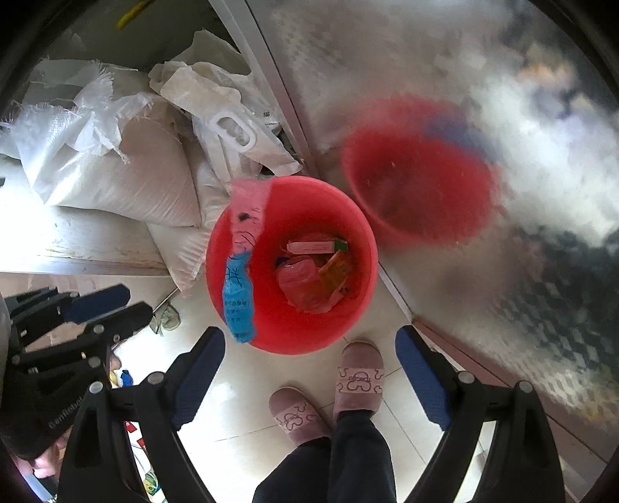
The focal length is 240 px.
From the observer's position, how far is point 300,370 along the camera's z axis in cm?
52.9

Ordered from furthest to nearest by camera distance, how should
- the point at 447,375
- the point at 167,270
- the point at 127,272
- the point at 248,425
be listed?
the point at 248,425 > the point at 167,270 > the point at 127,272 > the point at 447,375

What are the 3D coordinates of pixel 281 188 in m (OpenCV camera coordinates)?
(-0.038, -0.095, 0.290)

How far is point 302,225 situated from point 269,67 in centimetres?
31.3

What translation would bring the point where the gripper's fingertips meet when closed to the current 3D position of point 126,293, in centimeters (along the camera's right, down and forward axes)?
(-14.3, -1.3, 1.0)

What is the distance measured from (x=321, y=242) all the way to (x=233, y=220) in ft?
0.705

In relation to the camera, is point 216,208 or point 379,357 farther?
point 379,357

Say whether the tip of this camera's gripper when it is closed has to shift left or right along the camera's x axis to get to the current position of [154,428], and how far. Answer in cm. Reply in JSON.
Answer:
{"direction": "left", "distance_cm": 4.8}

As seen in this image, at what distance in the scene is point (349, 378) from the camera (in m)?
0.457

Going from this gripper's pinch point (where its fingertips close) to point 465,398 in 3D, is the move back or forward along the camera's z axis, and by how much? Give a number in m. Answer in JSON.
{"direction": "back", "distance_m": 0.070}

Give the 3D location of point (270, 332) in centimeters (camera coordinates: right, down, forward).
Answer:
(-5.9, 10.0, 32.3)

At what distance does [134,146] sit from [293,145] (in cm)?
22.4

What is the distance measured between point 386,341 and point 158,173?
55.4cm

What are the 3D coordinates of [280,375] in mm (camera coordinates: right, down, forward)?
(-77, 280, 537)

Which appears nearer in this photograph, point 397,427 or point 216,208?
point 216,208

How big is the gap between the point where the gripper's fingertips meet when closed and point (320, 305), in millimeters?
335

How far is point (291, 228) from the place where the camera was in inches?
17.14

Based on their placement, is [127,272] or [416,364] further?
[127,272]

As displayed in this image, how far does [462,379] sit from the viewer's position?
6.9cm

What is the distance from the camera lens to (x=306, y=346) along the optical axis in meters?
0.272

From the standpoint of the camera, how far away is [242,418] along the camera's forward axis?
551mm

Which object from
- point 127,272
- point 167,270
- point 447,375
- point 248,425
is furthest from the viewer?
point 248,425

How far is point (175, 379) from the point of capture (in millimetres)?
70

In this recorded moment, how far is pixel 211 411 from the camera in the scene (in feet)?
1.864

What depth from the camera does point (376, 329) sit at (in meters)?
0.504

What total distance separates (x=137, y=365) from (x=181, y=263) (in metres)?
0.569

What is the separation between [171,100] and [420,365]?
359mm
